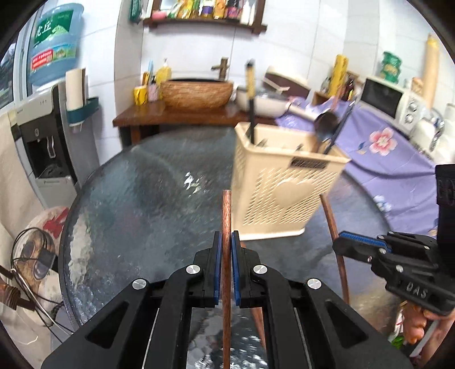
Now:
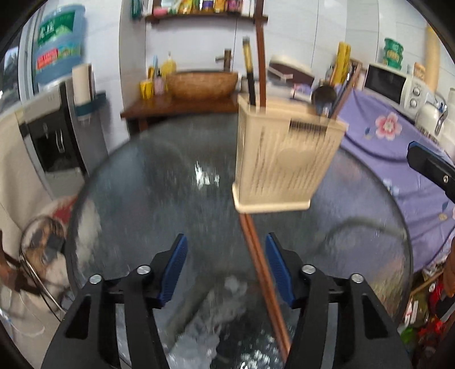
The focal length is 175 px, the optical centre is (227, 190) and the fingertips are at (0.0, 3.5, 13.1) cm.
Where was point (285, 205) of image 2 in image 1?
[280, 233]
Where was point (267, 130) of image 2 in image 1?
[266, 166]
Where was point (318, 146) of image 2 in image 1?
[317, 178]
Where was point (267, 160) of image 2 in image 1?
[264, 194]
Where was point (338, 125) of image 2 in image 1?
[340, 159]
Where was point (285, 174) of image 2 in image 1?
[281, 207]
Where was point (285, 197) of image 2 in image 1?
[279, 226]
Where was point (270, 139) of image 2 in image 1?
[268, 174]
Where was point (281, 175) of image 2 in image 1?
[277, 207]
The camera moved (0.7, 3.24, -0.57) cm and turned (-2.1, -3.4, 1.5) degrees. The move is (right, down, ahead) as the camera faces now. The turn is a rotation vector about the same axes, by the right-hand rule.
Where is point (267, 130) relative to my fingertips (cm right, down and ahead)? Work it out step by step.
Match in image 1: (266, 166)
Lens distortion: too large to triangulate
Depth by eye: about 17.8 cm
Right of the camera: about 4.4 cm
Down from the camera: about -6.5 cm
Offset = (right, down, depth) - fingertips = (4.4, -6.5, 17.8) - (0.0, 3.5, 13.1) = (4.4, -10.0, 4.7) cm
Would the fingertips close on that exact spot? no
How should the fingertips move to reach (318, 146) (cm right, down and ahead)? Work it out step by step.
Match in image 1: (317, 178)
Lens distortion: too large to triangulate
Depth by eye: about 19.6 cm
Right of the camera: about 11.7 cm
Down from the camera: about -5.7 cm
Offset = (right, down, depth) - fingertips = (11.7, -5.7, 19.6) - (0.0, 3.5, 13.1) = (11.7, -9.2, 6.5) cm
Would the fingertips close on that exact spot? no
